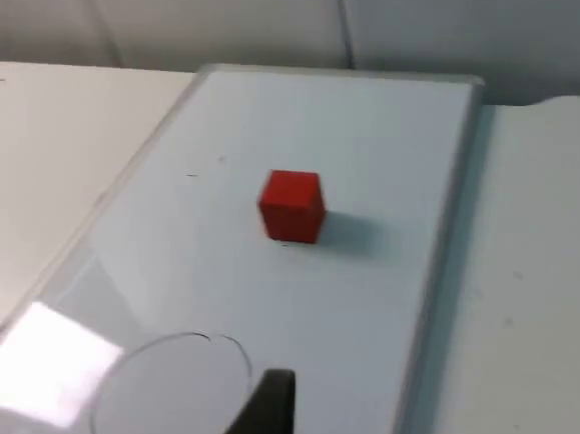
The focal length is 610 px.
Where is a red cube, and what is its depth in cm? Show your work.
Location: (291, 203)
Endpoints: (289, 240), (294, 172)
Apparent size = sqrt((294 - 289)^2 + (240 - 172)^2) = 68 px
Physical size ≈ 6.7 cm
Depth = focal length * physical size / apparent size = 610 * 6.7 / 68 = 60.1 cm
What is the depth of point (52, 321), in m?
0.587
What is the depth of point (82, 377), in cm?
53.6
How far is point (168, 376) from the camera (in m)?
0.521
